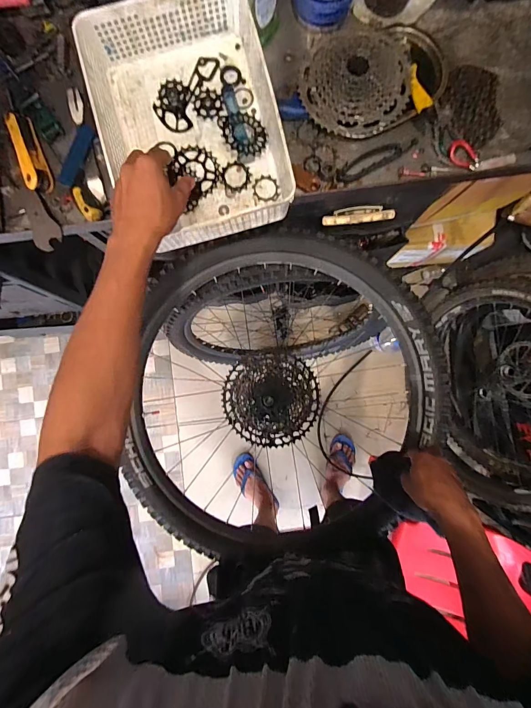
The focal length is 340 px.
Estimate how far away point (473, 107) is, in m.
0.56
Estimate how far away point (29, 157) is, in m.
0.56
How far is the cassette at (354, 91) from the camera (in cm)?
54.8
